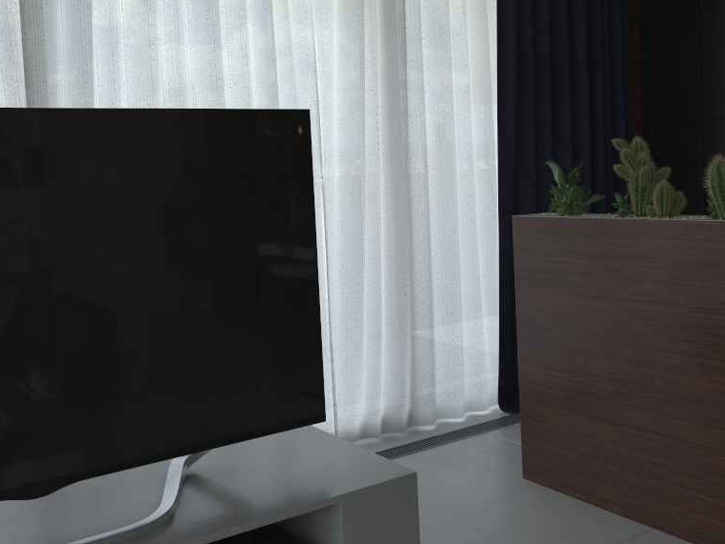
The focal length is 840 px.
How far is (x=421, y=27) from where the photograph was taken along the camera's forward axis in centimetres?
368

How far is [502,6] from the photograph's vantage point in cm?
380

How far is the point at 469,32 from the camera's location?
12.5 ft

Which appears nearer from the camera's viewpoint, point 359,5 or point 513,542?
point 513,542

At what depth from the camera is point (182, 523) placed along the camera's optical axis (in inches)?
64.1

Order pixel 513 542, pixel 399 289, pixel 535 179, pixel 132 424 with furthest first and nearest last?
pixel 535 179, pixel 399 289, pixel 513 542, pixel 132 424

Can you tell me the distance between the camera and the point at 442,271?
12.5ft

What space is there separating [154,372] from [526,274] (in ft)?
5.36

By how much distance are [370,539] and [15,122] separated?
1.07 m

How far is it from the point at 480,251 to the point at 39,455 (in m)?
2.64

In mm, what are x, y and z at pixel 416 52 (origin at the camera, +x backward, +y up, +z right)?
(-3618, 958, 237)

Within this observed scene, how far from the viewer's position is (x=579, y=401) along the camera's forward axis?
2843mm

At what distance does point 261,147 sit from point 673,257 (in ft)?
4.37

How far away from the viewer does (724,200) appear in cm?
233

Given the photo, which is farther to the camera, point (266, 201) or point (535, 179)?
point (535, 179)

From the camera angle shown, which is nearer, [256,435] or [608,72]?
[256,435]

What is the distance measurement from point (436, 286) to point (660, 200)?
1445 millimetres

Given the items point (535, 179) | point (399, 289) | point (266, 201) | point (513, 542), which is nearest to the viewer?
point (266, 201)

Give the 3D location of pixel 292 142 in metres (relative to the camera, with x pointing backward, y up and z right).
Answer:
(-1.83, 0.28, -0.15)

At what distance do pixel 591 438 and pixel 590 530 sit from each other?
30 cm

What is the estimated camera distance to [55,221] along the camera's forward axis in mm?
1578

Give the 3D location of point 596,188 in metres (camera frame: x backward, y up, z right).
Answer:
(-4.21, 0.42, 1.19)

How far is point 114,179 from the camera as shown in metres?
1.63
